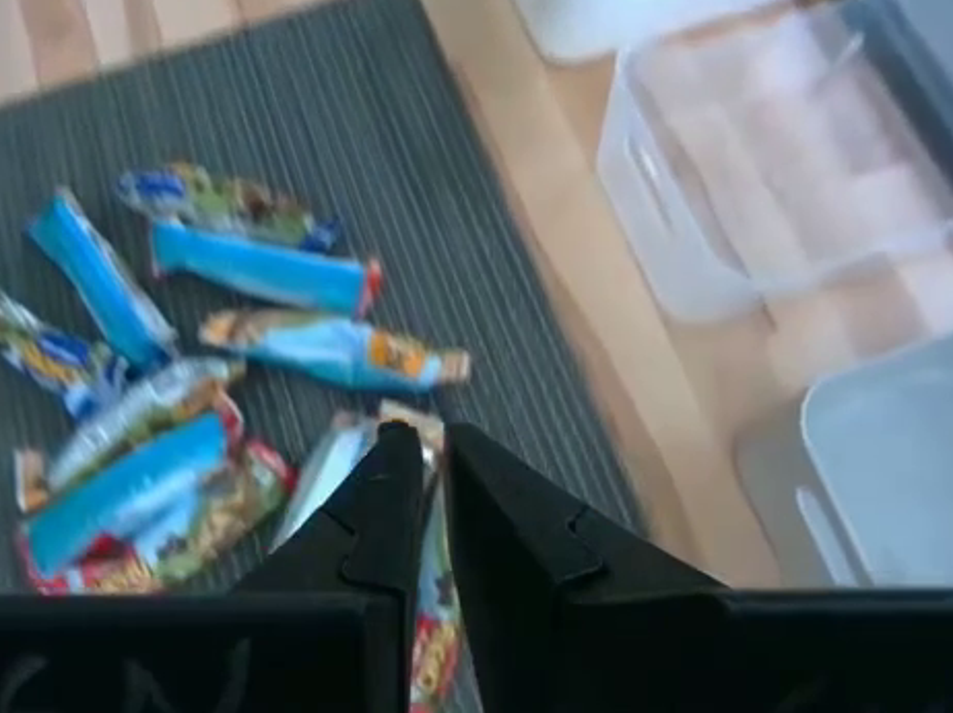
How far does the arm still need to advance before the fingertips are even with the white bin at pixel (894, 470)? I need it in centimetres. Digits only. 18.7
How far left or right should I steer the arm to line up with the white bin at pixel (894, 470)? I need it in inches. 9.5 to the right
